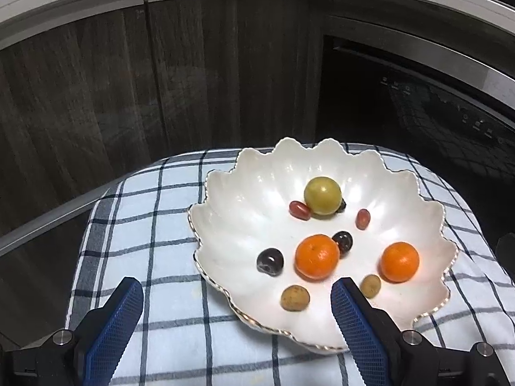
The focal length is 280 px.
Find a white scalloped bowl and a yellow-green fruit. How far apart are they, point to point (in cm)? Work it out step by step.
White scalloped bowl: at (243, 217), depth ≈ 33.7 cm
Yellow-green fruit: at (322, 194), depth ≈ 32.5 cm
Gap across the image ≈ 9.8 cm
Depth gap = 33.7 − 32.5 = 1.2 cm
Distance = √(gap across the image² + depth gap²) = √(9.8² + 1.2²) = 9.9 cm
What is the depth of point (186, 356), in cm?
23.0
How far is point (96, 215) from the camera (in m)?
0.359
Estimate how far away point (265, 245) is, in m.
0.322
